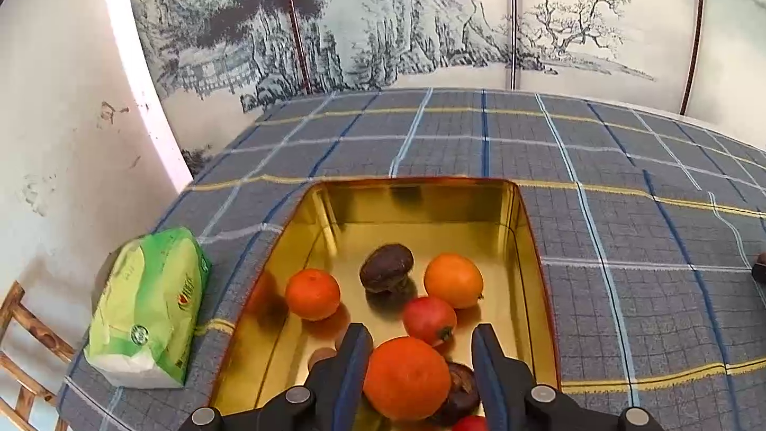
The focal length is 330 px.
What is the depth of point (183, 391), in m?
0.18
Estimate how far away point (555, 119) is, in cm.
46.7
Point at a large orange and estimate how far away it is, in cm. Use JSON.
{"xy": [451, 278], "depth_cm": 20.7}
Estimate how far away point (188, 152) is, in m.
0.80
